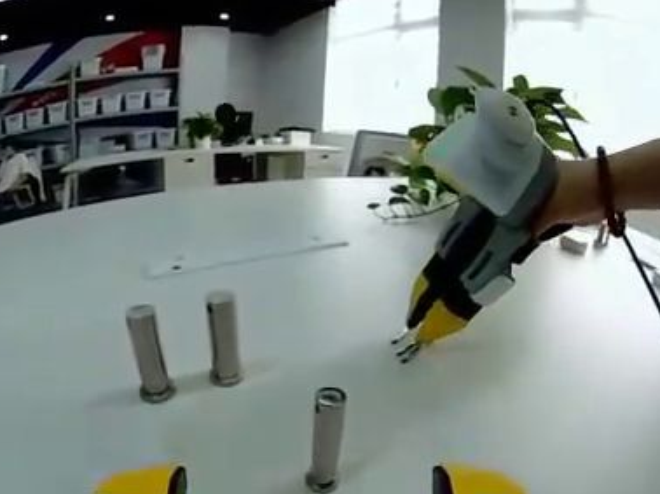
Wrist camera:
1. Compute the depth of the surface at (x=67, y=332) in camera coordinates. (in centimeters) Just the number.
27.6
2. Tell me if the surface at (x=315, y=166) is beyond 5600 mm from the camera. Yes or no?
no
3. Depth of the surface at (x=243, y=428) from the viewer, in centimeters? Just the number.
20.1
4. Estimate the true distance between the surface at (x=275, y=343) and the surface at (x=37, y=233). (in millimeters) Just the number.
647
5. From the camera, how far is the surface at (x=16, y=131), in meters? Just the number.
3.493
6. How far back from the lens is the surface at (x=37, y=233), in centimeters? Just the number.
59.6
